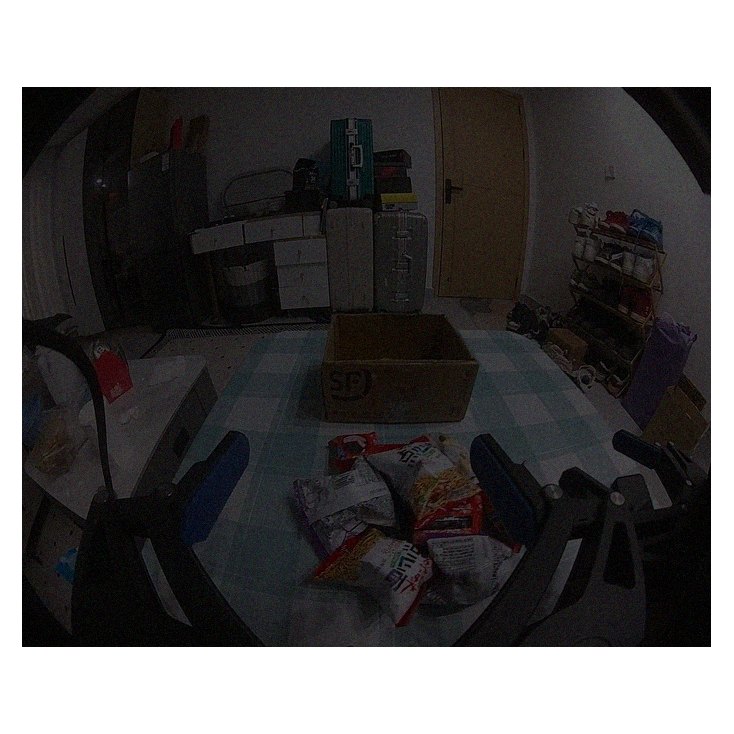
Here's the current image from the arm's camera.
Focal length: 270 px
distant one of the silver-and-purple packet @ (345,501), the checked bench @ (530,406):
checked bench
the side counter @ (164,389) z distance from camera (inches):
23.9
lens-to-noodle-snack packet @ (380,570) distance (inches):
6.0
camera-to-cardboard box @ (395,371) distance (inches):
13.2
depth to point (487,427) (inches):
14.2
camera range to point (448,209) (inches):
77.3
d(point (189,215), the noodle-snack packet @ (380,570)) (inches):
95.8
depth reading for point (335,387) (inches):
13.9
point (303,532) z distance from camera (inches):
9.3
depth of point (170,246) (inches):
61.3
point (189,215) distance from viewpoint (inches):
63.6
